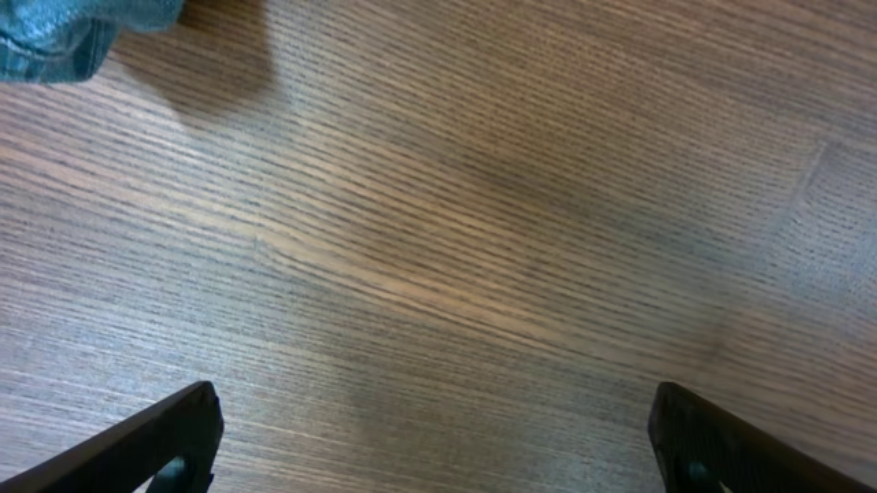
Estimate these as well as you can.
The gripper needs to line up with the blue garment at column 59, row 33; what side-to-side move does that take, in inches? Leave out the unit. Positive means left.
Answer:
+2.6
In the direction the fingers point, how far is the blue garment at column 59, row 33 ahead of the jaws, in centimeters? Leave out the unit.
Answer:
1.5
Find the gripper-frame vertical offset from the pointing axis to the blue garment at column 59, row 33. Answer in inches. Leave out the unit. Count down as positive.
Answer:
-2.8
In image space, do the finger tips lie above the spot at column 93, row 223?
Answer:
no
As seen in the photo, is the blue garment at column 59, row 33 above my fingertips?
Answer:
yes
